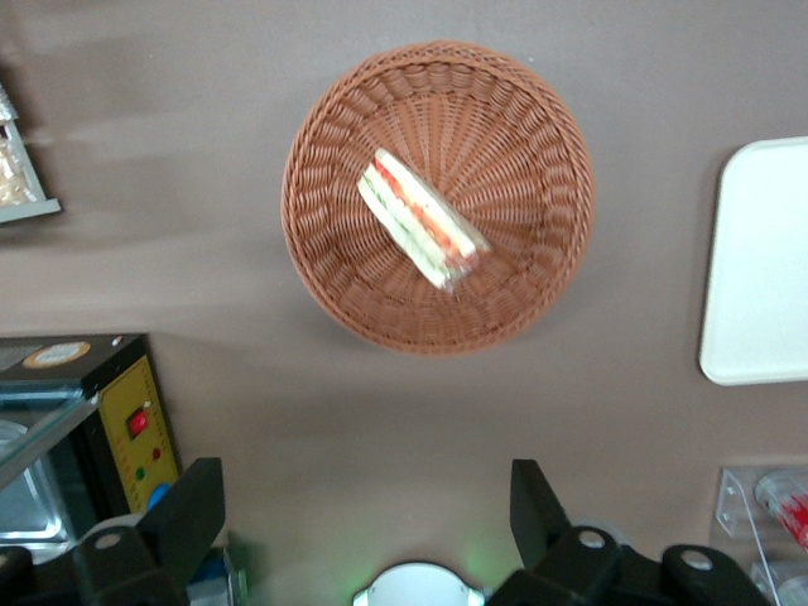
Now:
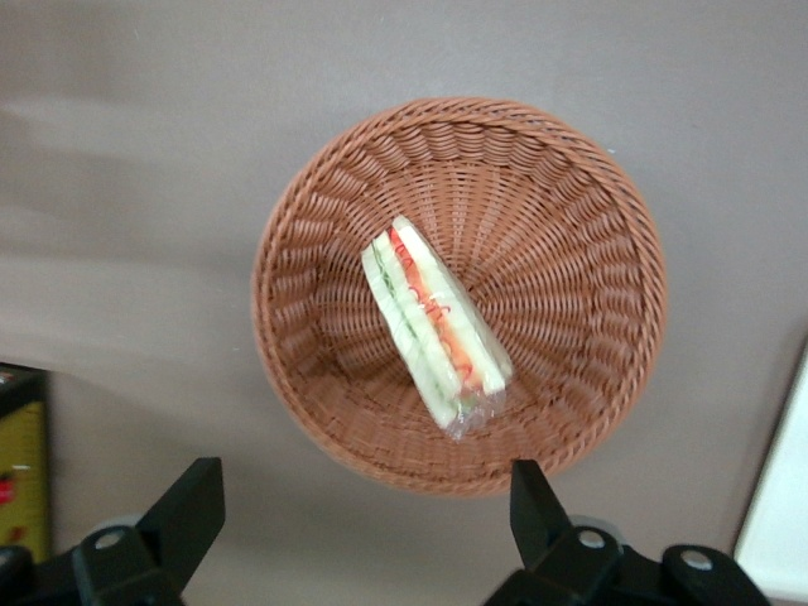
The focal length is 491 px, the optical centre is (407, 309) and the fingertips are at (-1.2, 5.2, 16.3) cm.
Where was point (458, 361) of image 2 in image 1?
[440, 239]
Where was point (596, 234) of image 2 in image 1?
[530, 128]
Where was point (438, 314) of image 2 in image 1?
[420, 212]
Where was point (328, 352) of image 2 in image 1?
[350, 268]
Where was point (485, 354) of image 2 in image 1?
[459, 231]
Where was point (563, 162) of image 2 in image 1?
[490, 77]
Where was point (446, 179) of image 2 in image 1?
[408, 112]
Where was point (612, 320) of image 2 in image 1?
[558, 192]
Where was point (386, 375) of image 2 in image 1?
[398, 275]
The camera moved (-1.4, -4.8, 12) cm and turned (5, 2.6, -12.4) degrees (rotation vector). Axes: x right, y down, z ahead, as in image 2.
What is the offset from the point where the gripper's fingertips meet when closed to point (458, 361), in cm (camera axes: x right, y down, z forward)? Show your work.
Match in image 1: (440, 239)
Lens distortion: small
Corrected for the turn = (440, 239) rotated by (-5, -2.6, 12.4) degrees = (427, 288)
Shift in y = 288 − 361 = -73 px
Pixels from centre = 288 − 309 = -21 px
Depth = (focal length × move down − pixels from centre × move ahead) / shift = (491 × (-4.8) − (-21) × 12) / (-73) = (-2356.8 − (-252)) / (-73) = -2104.8 / (-73) = 28.8 cm
Right of the camera = (x − centre x) × depth / focal length = (458 − 407) × 28.8 / 491 = 3.0 cm
Down from the camera = (y − centre y) × depth / focal length = (361 − 309) × 28.8 / 491 = 3.1 cm
Offset = (right, down, depth) − fingertips = (3.0, 3.1, 28.8) − (-1.2, 5.2, 16.3) = (4.2, -2.1, 12.5) cm
Between the fingers? no
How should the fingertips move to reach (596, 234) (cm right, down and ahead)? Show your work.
Match in image 1: (530, 128)
Lens distortion: small
Corrected for the turn = (530, 128) rotated by (-5, -2.6, 12.4) degrees = (534, 204)
Shift in x = 534 − 596 = -62 px
Pixels from centre = 534 − 407 = 127 px
Depth = (focal length × move right − pixels from centre × move ahead) / shift = (491 × (-1.4) − 127 × 12) / (-62) = (-687.4 − 1524) / (-62) = -2211.4 / (-62) = 35.7 cm
Right of the camera = (x − centre x) × depth / focal length = (596 − 407) × 35.7 / 491 = 13.7 cm
Down from the camera = (y − centre y) × depth / focal length = (234 − 309) × 35.7 / 491 = -5.5 cm
Offset = (right, down, depth) − fingertips = (13.7, -5.5, 35.7) − (-1.2, 5.2, 16.3) = (14.9, -10.7, 19.4) cm
Between the fingers? no
